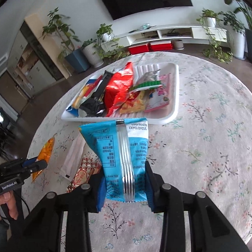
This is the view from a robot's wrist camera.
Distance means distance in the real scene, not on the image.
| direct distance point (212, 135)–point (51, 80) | 3.635 metres |
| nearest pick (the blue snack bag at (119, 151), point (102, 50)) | the blue snack bag at (119, 151) |
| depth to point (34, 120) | 1.985 metres |
